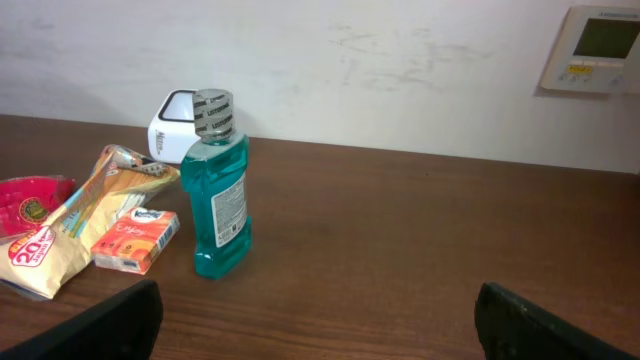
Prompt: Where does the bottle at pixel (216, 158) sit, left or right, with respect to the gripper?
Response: left

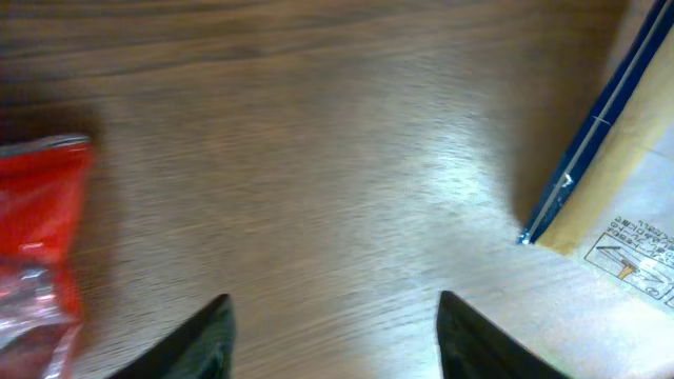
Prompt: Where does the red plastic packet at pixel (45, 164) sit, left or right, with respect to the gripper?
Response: left

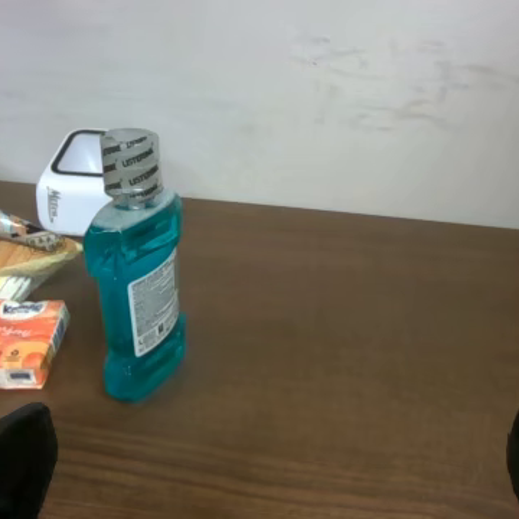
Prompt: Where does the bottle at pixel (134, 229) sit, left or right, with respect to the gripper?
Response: left

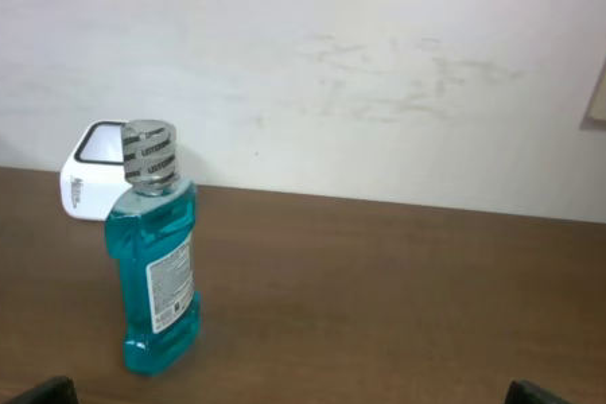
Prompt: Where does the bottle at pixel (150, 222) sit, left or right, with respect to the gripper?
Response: left

